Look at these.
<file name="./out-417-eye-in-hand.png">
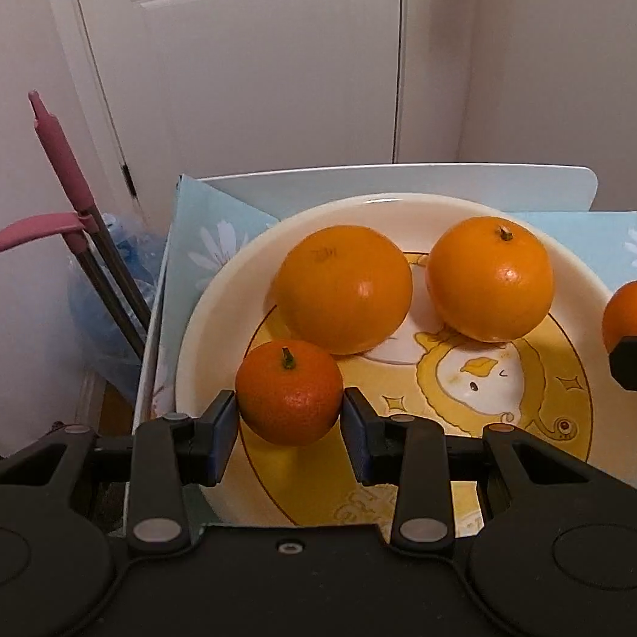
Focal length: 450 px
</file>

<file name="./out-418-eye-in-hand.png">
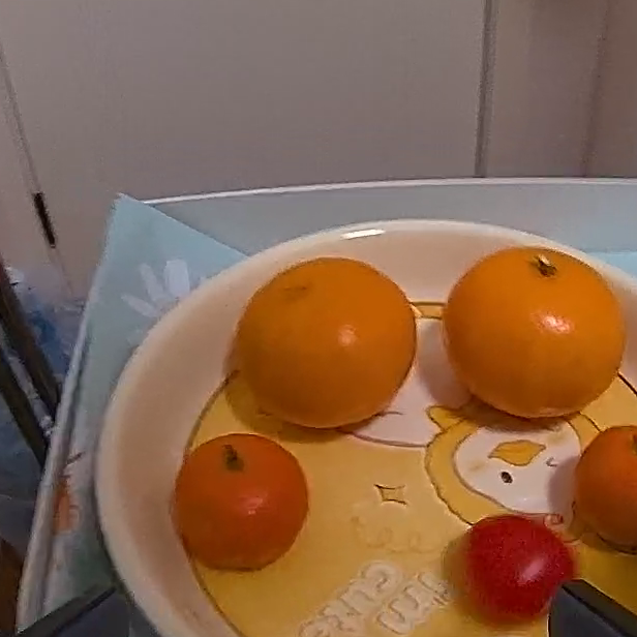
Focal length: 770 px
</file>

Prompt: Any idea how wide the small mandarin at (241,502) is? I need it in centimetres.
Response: 3.9 cm

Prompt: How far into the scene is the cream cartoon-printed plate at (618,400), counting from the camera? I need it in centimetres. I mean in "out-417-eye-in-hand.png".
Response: 15.7 cm

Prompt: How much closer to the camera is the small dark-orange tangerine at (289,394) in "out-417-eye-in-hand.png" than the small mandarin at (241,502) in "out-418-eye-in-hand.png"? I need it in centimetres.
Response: 7.3 cm

